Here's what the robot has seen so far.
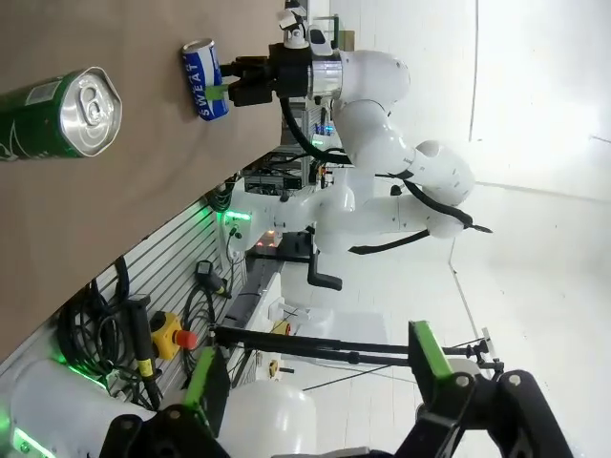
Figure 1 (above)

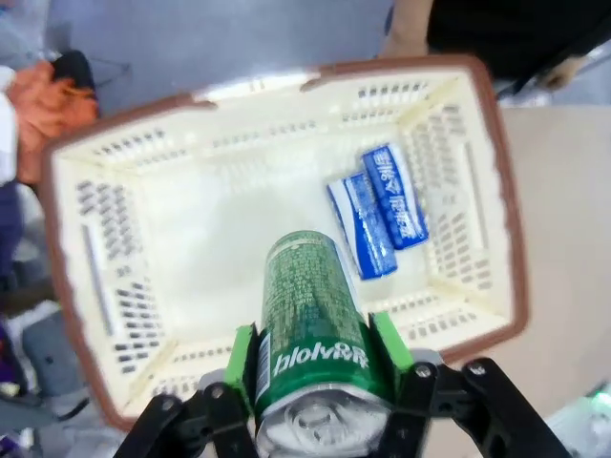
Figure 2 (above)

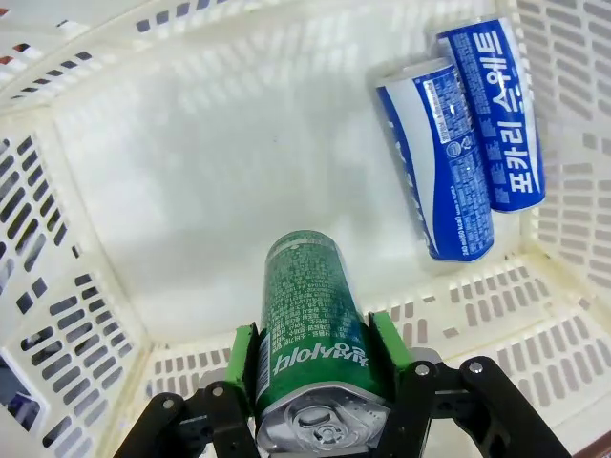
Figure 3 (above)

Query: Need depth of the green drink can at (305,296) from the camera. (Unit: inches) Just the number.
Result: 5.7
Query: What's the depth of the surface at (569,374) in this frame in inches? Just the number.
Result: 6.1
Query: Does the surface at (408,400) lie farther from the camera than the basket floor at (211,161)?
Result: no
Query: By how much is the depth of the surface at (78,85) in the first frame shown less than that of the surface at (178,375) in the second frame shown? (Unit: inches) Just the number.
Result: 7.3
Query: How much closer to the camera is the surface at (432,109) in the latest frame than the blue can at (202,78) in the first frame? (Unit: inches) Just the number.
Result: 11.9
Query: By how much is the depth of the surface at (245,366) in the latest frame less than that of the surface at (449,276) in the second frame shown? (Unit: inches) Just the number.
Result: 10.9
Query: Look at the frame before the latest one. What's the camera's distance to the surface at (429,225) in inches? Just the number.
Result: 16.8
